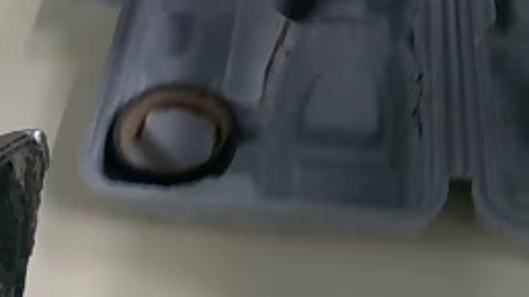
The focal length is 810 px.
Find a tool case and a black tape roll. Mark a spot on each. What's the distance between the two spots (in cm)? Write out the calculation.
Tool case: at (464, 52), depth ≈ 28.4 cm
Black tape roll: at (187, 99), depth ≈ 26.9 cm
Difference across the image ≈ 9.7 cm
Depth difference = 28.4 − 26.9 = 1.5 cm
Total distance = √(difference across the image² + depth difference²) = √(9.7² + 1.5²) = 9.8 cm
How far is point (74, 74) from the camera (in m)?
0.29
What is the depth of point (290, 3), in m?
0.30
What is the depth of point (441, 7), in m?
0.29
